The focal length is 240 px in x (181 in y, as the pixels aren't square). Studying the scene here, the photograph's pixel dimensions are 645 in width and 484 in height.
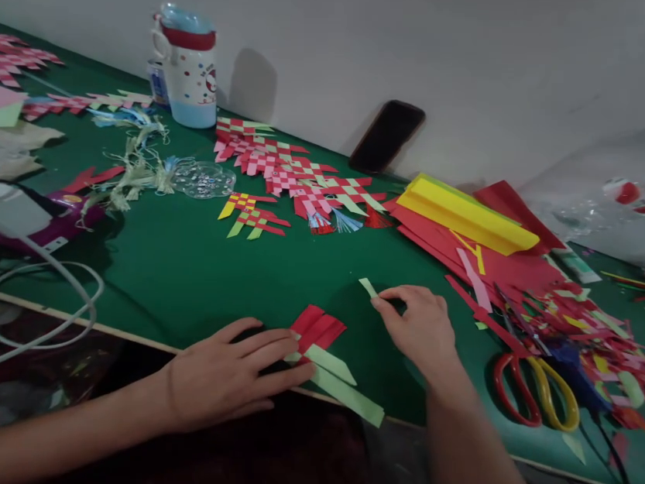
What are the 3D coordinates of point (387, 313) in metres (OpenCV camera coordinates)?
(0.084, 0.122, 0.323)

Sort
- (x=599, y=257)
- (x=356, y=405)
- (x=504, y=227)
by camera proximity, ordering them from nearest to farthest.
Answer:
(x=356, y=405)
(x=504, y=227)
(x=599, y=257)

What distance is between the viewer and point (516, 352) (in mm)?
377

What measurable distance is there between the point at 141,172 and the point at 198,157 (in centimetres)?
10.3

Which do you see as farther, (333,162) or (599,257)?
(599,257)

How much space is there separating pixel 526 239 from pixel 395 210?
250mm

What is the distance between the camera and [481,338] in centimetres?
37.9

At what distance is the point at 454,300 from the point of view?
0.41 m

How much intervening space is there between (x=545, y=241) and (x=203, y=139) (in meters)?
0.73

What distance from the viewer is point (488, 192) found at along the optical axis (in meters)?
0.54

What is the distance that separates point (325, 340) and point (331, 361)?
2.9 centimetres

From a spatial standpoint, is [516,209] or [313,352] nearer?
[313,352]

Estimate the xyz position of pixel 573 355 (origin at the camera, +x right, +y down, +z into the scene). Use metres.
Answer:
(0.376, 0.225, 0.396)

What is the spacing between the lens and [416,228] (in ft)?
1.57

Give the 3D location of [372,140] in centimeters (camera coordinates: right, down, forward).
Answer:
(10.0, -27.0, 49.7)

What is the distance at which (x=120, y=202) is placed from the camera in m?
0.31

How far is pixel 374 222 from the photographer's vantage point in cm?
45.8

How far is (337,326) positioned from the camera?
0.30m

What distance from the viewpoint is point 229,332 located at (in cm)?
24.3

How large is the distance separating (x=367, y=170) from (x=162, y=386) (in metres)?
0.56

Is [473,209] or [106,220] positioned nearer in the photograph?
[106,220]

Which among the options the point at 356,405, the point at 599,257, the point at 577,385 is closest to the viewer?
the point at 356,405

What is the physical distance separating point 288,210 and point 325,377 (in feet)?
1.00
